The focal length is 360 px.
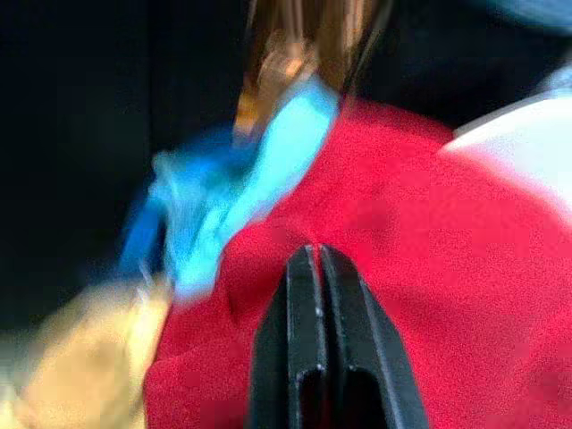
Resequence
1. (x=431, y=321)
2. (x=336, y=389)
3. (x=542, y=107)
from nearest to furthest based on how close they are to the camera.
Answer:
(x=336, y=389)
(x=431, y=321)
(x=542, y=107)

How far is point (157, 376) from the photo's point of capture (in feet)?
0.378

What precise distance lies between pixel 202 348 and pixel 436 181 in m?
0.108

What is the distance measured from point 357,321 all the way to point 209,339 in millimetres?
68

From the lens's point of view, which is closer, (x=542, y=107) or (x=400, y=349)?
(x=400, y=349)

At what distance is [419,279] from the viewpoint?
0.109 m

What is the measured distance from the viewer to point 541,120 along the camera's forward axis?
0.989 feet

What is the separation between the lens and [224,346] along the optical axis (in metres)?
0.116

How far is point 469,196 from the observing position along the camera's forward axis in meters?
0.139

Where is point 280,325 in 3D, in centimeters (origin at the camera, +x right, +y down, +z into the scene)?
(-0.1, 2.4, 7.6)

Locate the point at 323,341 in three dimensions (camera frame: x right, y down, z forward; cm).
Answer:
(0.7, 2.6, 7.0)

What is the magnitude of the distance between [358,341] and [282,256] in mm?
48

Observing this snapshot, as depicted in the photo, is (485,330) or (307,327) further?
(485,330)

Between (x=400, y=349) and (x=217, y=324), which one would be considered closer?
(x=400, y=349)

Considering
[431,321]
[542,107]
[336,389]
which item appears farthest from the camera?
[542,107]

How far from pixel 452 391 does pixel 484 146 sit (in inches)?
10.45

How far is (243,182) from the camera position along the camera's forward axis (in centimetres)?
25.3

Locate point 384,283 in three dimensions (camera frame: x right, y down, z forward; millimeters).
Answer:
(29, 22, 106)

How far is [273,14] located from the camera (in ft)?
2.370

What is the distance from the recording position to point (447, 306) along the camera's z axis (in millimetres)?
106

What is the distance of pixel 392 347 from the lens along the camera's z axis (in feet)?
0.231

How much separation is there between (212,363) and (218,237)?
12.8 cm

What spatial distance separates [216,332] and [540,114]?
1.051 ft
